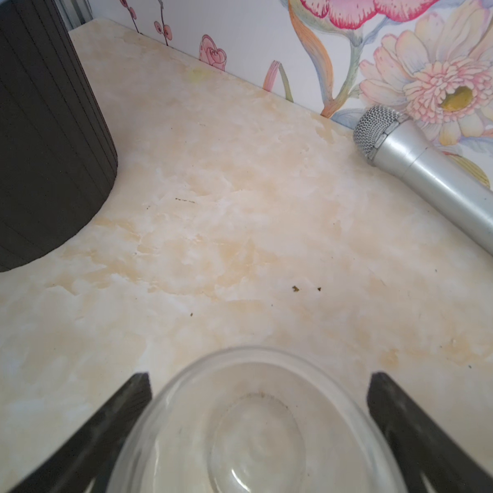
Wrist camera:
**Left of the end effector or right of it, where's the silver microphone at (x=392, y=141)?**
Right.

**Depth estimate for the silver microphone, please. (Unit: meters)**
About 0.238 meters.

**Measure how far the silver microphone sits above or below the gripper's centerline in the wrist view. (Unit: meters)**
Up by 0.050 meters.

